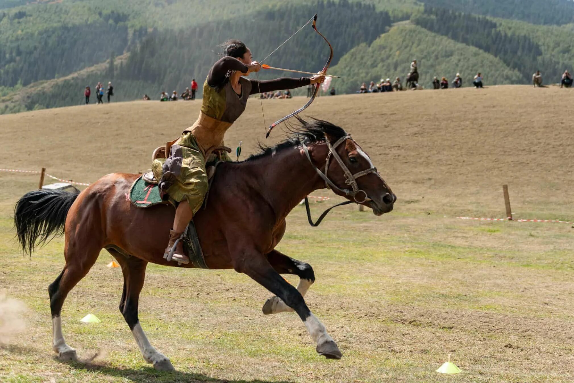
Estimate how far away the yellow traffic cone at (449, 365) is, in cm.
698.0
